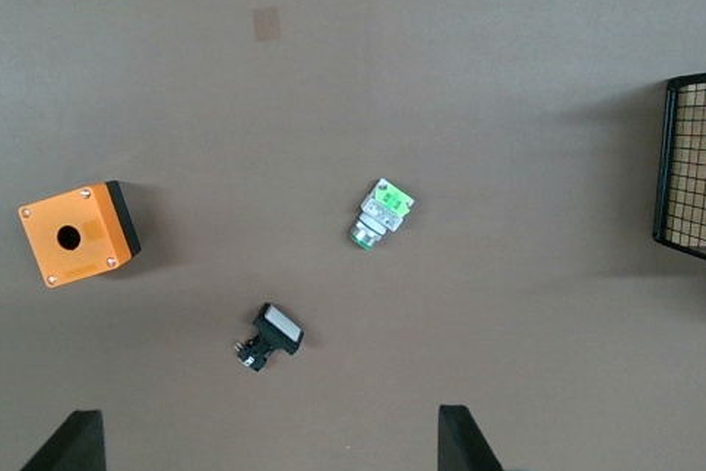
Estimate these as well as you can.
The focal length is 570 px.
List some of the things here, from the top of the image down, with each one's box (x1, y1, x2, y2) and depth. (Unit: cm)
green and white connector: [351, 178, 414, 250], 52.2 cm
orange box: [18, 181, 140, 288], 49.5 cm
black electrical connector: [235, 303, 304, 372], 53.7 cm

